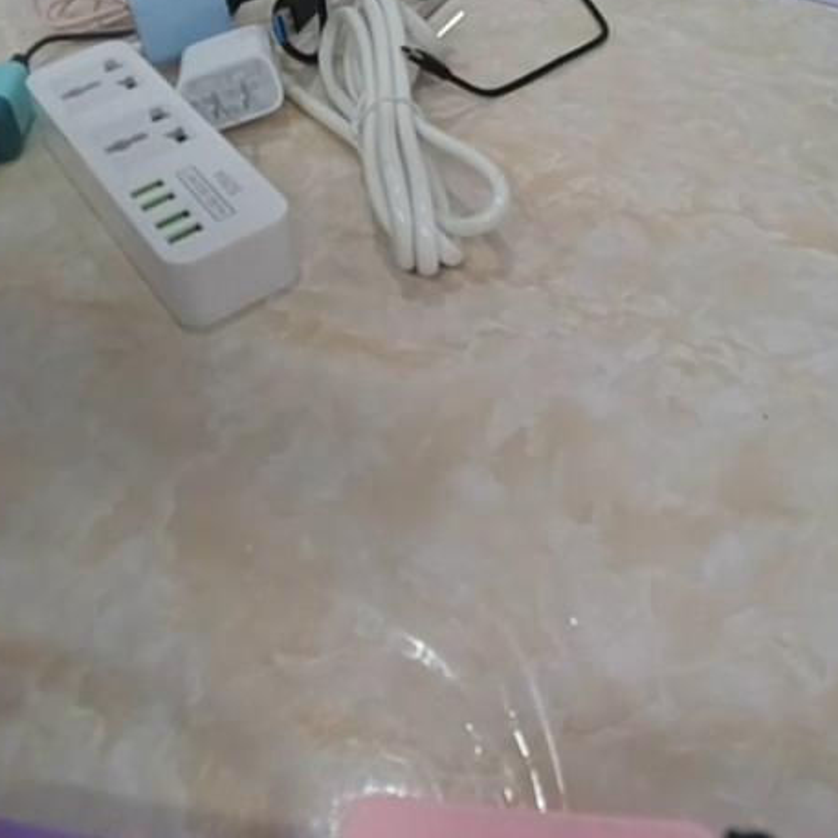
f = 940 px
If you were moving the white plug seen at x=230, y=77 instead, would you move it left or right, as the camera sees it, to put it dead centre? Right
Which half of the picture (left or right) would you mask so that the white plug disappears? Left
